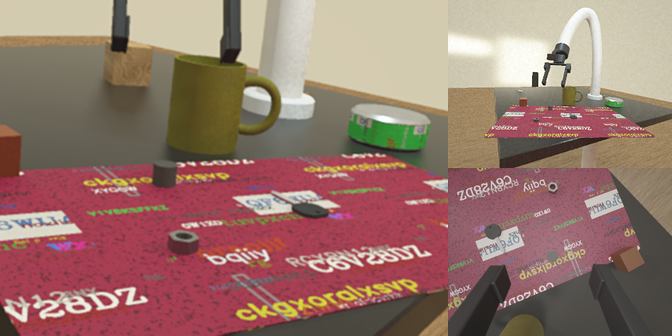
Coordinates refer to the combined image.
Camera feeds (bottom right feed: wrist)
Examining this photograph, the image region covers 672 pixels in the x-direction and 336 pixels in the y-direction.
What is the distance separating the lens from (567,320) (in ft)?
0.62

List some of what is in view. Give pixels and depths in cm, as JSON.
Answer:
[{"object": "cap", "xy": [552, 256], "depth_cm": 17.6}, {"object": "key", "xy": [494, 234], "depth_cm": 18.6}, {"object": "nut", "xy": [552, 185], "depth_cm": 19.4}, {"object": "block", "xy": [627, 259], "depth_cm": 16.9}]

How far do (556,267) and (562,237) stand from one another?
0.06 m

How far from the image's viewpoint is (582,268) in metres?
0.20

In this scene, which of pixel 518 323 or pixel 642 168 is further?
pixel 642 168

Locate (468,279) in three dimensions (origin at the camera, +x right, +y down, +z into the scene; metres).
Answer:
(-0.154, 0.047, 0.183)

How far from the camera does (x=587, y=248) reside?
19.7 centimetres

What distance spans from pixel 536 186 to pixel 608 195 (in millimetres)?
134

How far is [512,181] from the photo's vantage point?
7.65 inches

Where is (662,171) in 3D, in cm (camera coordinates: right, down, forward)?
(82.3, -64.7, 87.6)

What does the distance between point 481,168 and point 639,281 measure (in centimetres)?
34.9

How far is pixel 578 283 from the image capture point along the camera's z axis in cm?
19.4

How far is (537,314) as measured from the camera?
7.38 inches

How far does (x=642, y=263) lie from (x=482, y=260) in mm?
262

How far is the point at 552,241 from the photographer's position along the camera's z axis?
0.19 m

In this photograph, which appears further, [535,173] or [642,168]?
[642,168]

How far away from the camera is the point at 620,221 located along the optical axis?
203mm

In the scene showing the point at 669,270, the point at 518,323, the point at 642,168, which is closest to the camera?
the point at 518,323
